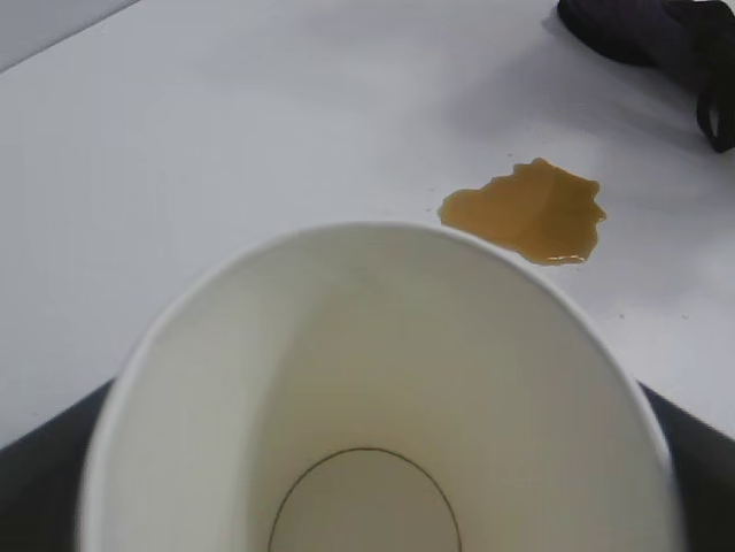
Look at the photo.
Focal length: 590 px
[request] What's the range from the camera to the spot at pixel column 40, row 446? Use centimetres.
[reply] Approximately 8.5 cm.
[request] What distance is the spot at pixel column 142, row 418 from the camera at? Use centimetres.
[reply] Approximately 8.9 cm.
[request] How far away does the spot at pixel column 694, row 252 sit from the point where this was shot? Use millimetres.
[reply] Approximately 259 mm.
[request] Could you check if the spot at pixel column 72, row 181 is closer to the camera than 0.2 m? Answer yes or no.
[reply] No.
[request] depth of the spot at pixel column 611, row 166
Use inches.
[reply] Approximately 11.1 in.
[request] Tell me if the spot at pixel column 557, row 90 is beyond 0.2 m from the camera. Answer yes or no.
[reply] Yes.
